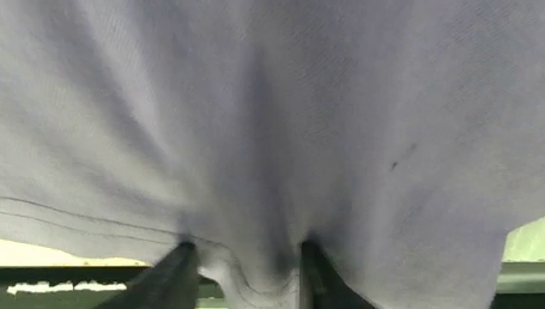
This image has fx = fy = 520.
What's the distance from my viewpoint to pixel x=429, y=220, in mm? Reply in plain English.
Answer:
Its depth is about 131 mm.
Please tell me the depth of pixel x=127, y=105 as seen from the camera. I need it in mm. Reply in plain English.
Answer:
Its depth is about 109 mm.
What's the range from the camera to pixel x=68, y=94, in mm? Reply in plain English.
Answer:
Around 107 mm.
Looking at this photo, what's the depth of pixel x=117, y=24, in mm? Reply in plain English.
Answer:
I'd estimate 96 mm.
